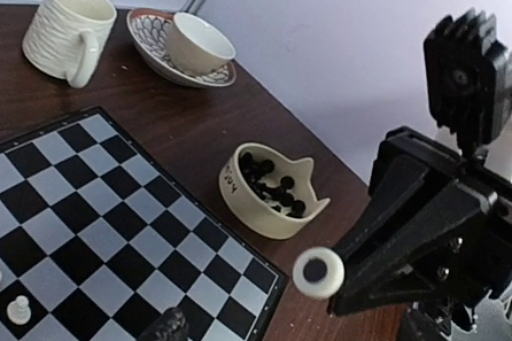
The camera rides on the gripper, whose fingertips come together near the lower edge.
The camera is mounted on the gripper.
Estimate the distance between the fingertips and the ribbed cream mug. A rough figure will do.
about 40 cm
